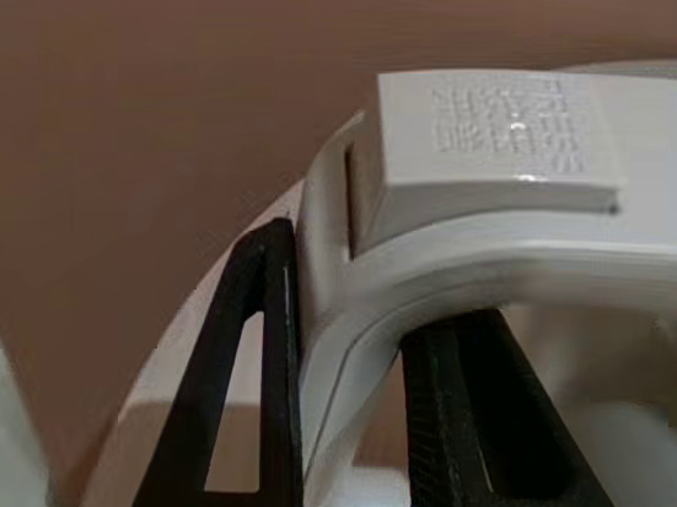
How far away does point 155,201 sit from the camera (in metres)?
0.536

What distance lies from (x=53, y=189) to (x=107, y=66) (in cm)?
11.0

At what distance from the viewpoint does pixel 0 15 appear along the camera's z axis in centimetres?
42.7

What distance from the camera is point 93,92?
46.7 cm

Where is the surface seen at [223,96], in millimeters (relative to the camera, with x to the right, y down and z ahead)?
(-68, -92, 475)

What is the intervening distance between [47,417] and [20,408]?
31.0cm

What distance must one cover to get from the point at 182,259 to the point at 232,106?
0.146 m

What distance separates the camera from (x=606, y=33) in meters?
0.459

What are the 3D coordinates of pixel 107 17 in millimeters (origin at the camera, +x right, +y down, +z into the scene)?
(-125, -127, 433)

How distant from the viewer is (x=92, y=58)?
450 mm

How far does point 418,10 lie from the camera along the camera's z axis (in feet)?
1.458

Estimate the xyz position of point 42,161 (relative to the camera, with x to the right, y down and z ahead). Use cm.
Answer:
(-18.9, -5.9, 50.5)

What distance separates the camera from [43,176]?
51.6cm

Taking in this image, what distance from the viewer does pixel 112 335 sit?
0.661m

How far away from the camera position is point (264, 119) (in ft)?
1.604
